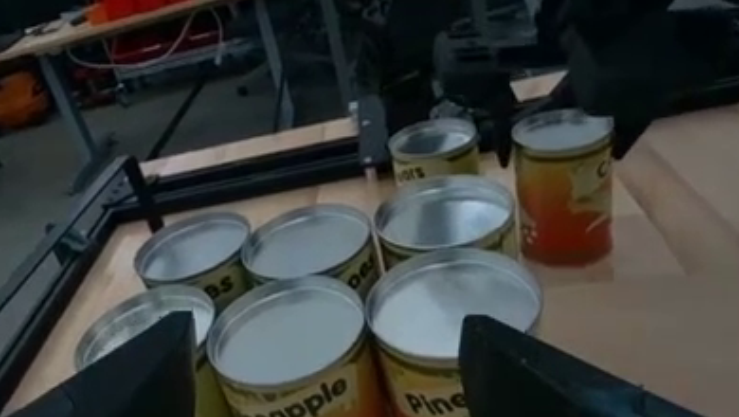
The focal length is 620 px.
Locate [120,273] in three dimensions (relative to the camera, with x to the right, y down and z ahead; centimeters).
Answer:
(-25.6, 6.7, 59.9)

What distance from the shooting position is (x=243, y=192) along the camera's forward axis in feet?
2.255

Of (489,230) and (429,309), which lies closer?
(429,309)

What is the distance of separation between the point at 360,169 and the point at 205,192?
0.594ft

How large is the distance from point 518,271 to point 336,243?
0.285 feet

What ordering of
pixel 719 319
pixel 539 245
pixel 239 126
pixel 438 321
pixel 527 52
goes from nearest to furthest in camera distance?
pixel 438 321 < pixel 719 319 < pixel 527 52 < pixel 539 245 < pixel 239 126

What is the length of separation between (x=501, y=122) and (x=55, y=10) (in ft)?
12.111

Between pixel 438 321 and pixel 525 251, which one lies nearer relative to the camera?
pixel 438 321

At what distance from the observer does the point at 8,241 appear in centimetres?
275.6

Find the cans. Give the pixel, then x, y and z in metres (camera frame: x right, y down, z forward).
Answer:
[311,366], at (-0.022, 0.060, 0.228)

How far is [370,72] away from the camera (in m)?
0.632

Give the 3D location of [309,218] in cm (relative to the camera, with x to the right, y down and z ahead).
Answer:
(-3.2, 0.6, 32.2)

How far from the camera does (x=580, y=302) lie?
1.237 feet

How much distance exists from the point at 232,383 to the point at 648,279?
0.885ft

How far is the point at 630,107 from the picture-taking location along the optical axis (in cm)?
36.5

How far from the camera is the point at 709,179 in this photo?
542mm

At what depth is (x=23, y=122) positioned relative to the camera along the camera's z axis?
4.374m

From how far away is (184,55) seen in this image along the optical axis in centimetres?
345.3
